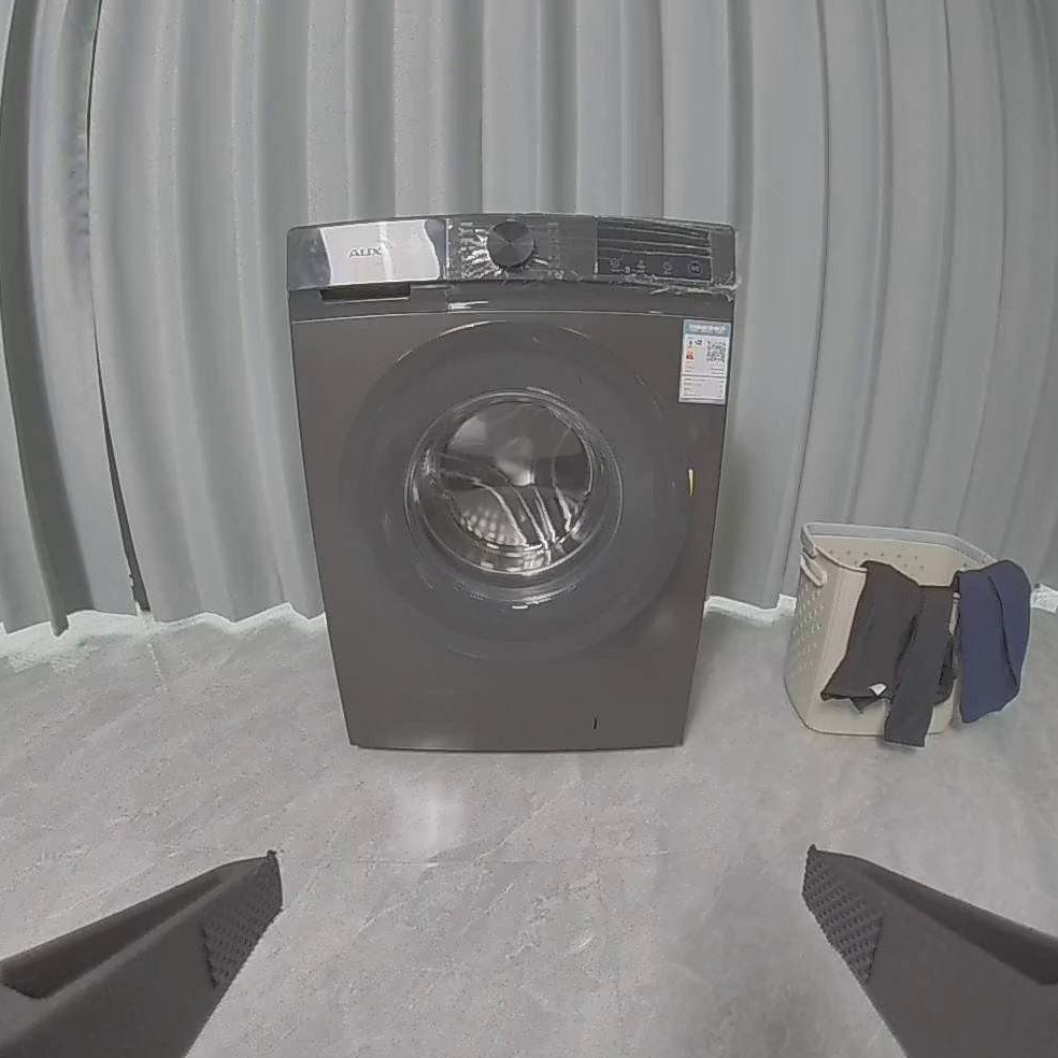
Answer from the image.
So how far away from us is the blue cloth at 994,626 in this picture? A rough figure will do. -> 79 centimetres
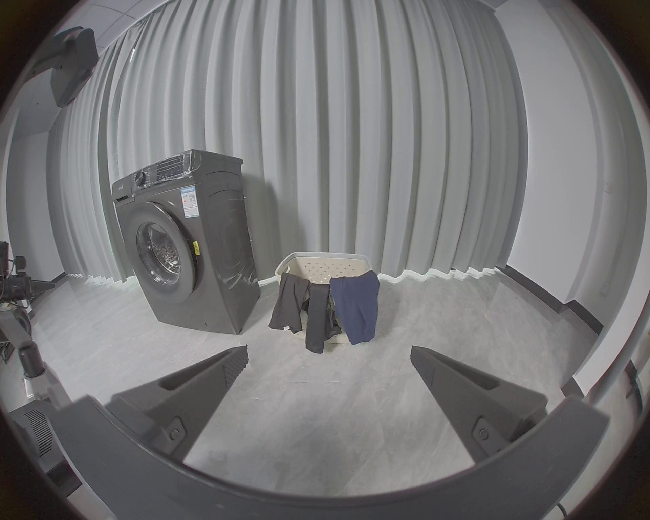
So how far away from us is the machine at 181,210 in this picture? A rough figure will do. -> 52 centimetres
